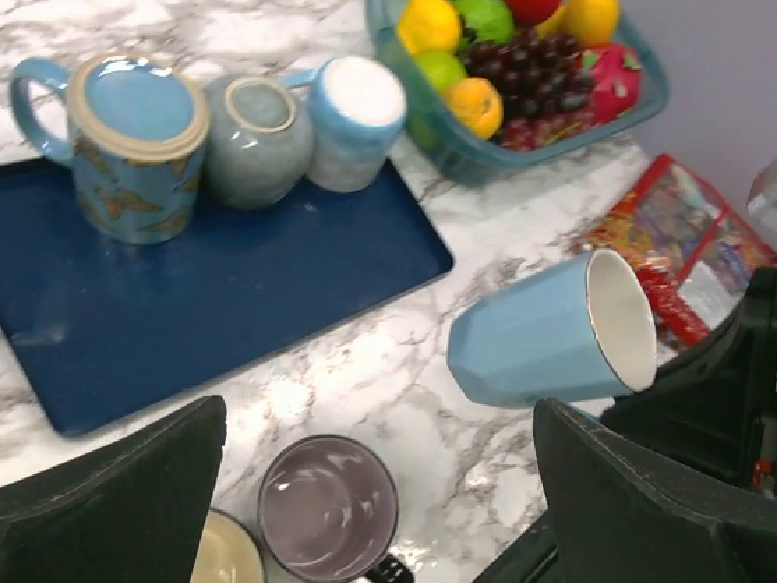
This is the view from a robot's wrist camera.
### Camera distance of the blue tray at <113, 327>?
Roughly 40.2 cm.

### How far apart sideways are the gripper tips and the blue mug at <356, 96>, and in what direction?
3.1 cm left.

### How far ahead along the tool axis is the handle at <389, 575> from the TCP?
Roughly 2.6 cm.

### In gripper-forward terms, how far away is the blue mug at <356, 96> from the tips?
Roughly 36.2 cm.

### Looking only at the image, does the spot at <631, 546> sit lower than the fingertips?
Yes.

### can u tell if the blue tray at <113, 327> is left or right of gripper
Left.

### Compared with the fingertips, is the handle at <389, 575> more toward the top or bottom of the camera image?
Bottom.

